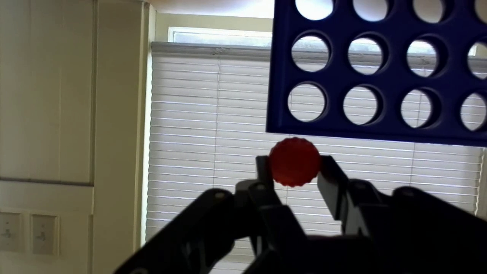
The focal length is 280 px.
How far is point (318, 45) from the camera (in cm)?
74.0
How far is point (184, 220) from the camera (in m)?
0.103
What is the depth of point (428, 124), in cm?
18.4
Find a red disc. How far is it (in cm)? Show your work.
Location: (295, 159)
Edge pixels: (270, 165), (320, 158)
Span in pixels = sqrt((320 - 270)^2 + (165 - 158)^2) = 50 px
Real span: about 2.9 cm
Distance from the camera = focal length * real span / span in pixels = 280 * 2.9 / 50 = 16.2 cm
